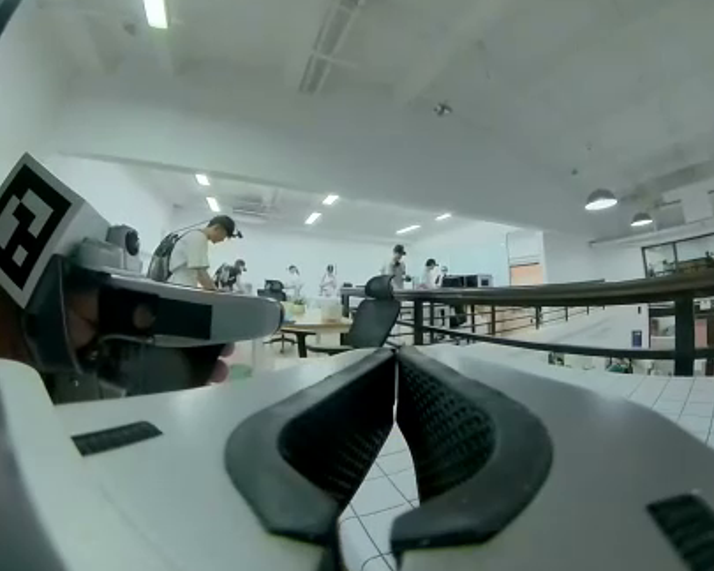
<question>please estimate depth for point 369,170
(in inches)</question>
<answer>Around 124.1 inches.</answer>
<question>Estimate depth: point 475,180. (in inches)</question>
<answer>Around 138.3 inches.</answer>
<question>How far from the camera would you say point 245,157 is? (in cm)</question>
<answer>Around 277.5 centimeters.</answer>
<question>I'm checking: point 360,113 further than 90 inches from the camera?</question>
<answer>Yes.</answer>
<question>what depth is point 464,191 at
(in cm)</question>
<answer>Around 352.0 centimeters.</answer>
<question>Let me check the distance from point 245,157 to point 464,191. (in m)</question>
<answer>Around 3.007 meters.</answer>
